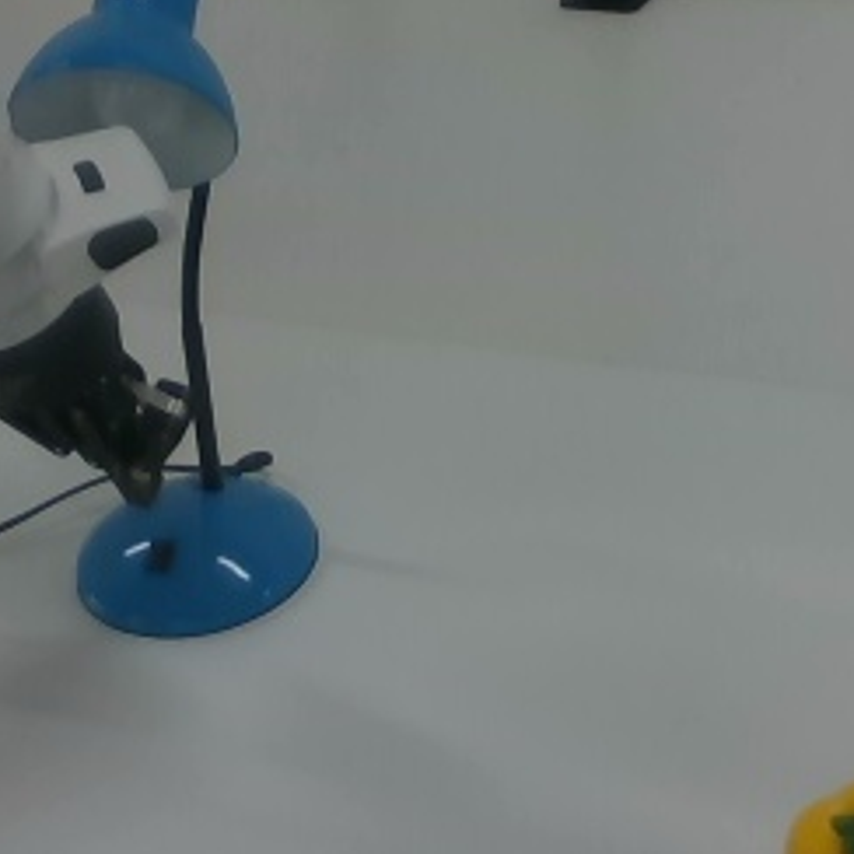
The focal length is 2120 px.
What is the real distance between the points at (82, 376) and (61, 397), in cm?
1.4
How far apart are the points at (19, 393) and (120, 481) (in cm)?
12.1
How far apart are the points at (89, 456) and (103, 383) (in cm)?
8.1
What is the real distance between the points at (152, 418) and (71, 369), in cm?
6.3
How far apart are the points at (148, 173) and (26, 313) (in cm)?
8.4
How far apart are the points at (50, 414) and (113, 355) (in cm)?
5.9
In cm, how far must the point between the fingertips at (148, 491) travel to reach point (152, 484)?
2.4
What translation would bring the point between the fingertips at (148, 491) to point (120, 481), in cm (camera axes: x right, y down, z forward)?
-1.2, -0.6, -2.4
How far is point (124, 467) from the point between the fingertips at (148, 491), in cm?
4.8
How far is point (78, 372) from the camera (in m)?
0.992
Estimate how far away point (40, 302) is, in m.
0.945
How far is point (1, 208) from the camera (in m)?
0.909
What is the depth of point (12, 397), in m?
0.997
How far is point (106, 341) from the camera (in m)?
1.000
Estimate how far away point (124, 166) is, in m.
0.960
